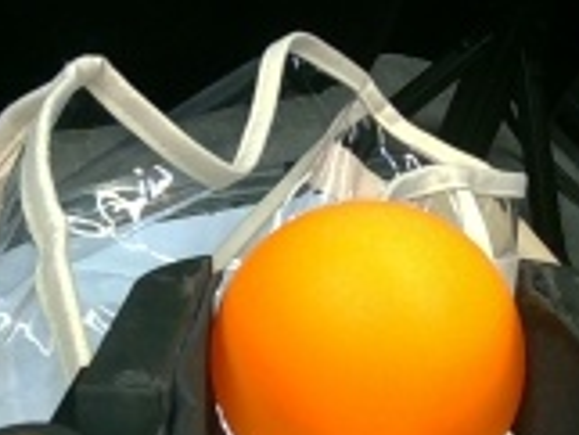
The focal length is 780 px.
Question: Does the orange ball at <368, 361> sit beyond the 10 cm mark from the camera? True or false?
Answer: false

